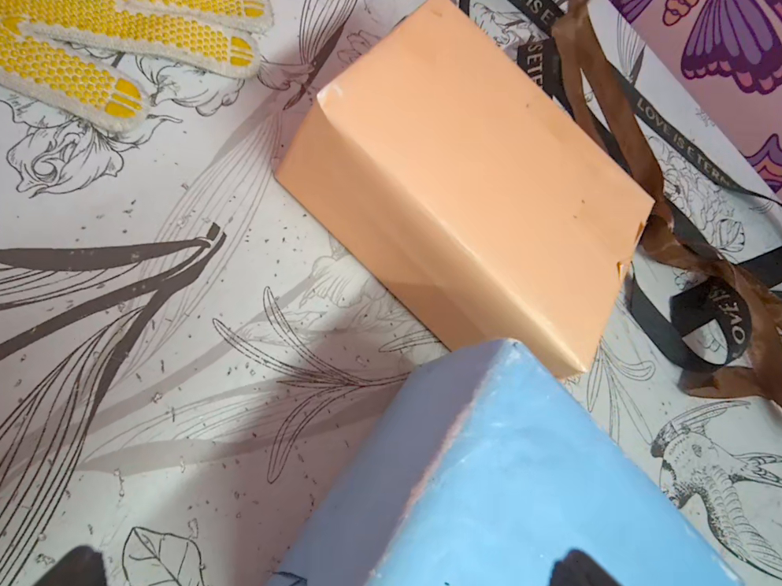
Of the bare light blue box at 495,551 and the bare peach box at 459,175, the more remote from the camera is the bare peach box.
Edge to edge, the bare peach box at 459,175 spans 0.166 m.
